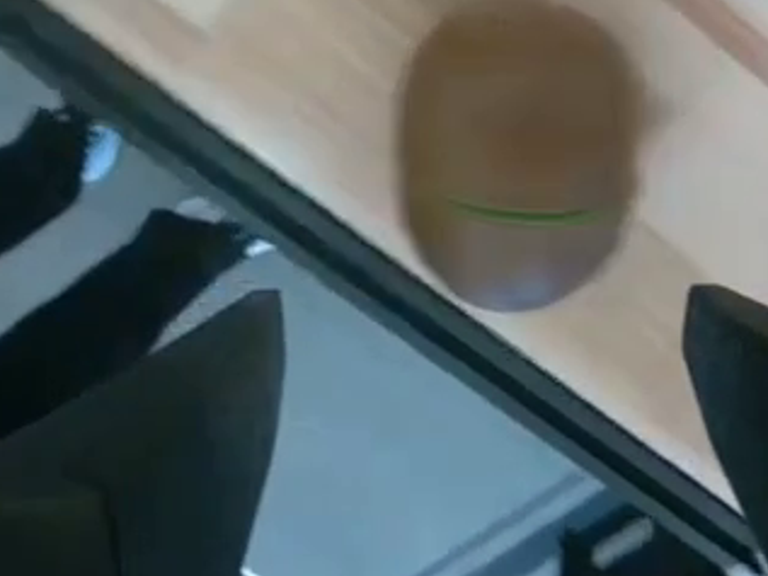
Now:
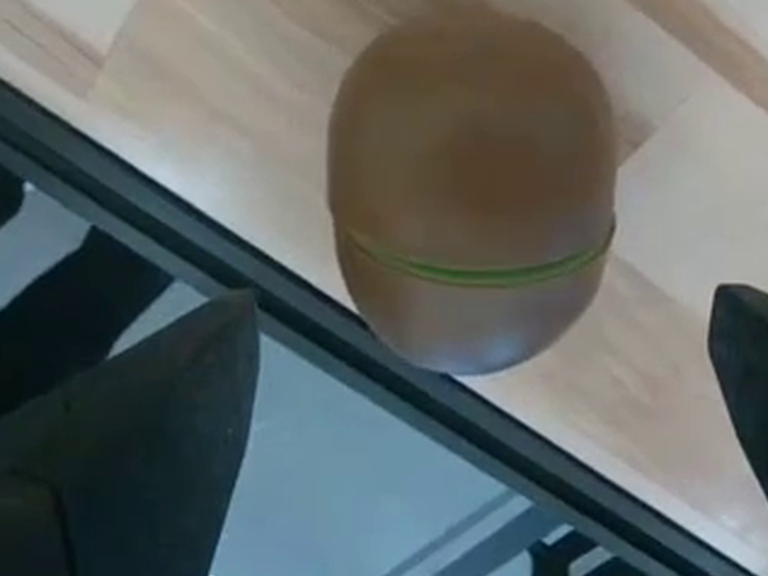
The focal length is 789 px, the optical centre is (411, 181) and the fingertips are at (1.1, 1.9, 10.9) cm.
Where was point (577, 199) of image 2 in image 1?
[604, 161]
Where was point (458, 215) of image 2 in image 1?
[503, 166]
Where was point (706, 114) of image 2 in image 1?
[728, 99]
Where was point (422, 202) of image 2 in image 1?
[474, 156]
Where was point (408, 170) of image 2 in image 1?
[463, 127]
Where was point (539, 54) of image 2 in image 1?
[579, 43]
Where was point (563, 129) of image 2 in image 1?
[595, 106]
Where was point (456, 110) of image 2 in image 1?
[507, 88]
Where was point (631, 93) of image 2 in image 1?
[660, 76]
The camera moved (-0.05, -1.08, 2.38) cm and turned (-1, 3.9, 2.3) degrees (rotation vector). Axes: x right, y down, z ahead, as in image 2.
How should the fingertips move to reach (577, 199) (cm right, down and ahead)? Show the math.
Same point in image 1: (604, 161)
Lens distortion: small
Without the rotation = (604, 161) rotated by (1, -3.9, -2.3) degrees = (547, 141)
Shift in y = 141 - 199 = -58 px
Pixels from centre = 141 - 181 = -40 px
Depth = (focal length · move down - pixels from centre · move ahead) / shift = (789 · (-1.08) - (-40) · 2.38) / (-58) = (-852.12 - (-95.2)) / (-58) = -756.92 / (-58) = 13.1 cm
Right of the camera = (x - centre x) · depth / focal length = (577 - 411) · 13.1 / 789 = 2.8 cm
Down from the camera = (y - centre y) · depth / focal length = (199 - 181) · 13.1 / 789 = 0.3 cm
From the fingertips = (right, down, depth) - fingertips = (2.8, 0.3, 13.1) - (1.1, 1.9, 10.9) = (1.7, -1.6, 2.2) cm
Between the fingers? no
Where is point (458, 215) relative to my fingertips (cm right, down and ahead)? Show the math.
Same point in image 1: (503, 166)
Lens distortion: small
Without the rotation = (503, 166) rotated by (1, -3.9, -2.3) degrees = (448, 150)
Shift in y = 150 - 215 = -65 px
Pixels from centre = 150 - 181 = -31 px
Depth = (focal length · move down - pixels from centre · move ahead) / shift = (789 · (-1.08) - (-31) · 2.38) / (-65) = (-852.12 - (-73.78)) / (-65) = -778.34 / (-65) = 12.0 cm
Right of the camera = (x - centre x) · depth / focal length = (458 - 411) · 12.0 / 789 = 0.7 cm
Down from the camera = (y - centre y) · depth / focal length = (215 - 181) · 12.0 / 789 = 0.5 cm
From the fingertips = (right, down, depth) - fingertips = (0.7, 0.5, 12.0) - (1.1, 1.9, 10.9) = (-0.4, -1.4, 1.1) cm
Between the fingers? maybe
